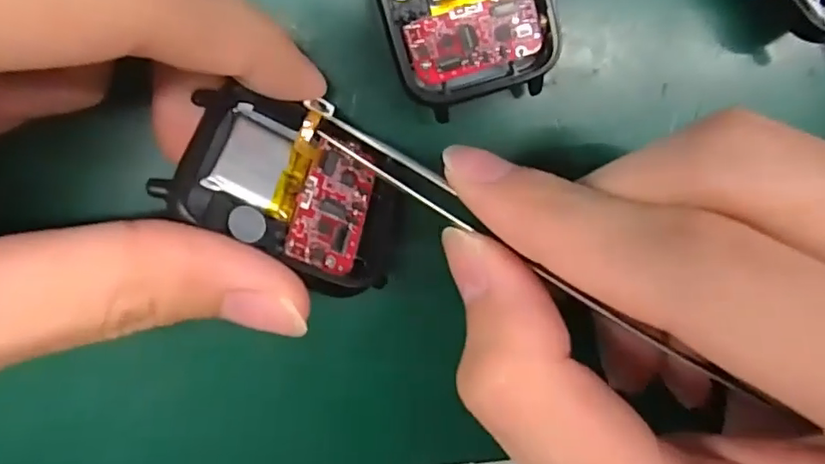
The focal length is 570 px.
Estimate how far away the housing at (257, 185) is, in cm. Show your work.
Edge pixels: (185, 150), (395, 257)
Real span ~ 4.7 cm
Apparent span = sqrt((395 - 185)**2 + (257 - 150)**2) = 236 px
Depth = focal length * real span / apparent span = 570 * 4.7 / 236 = 11.4 cm
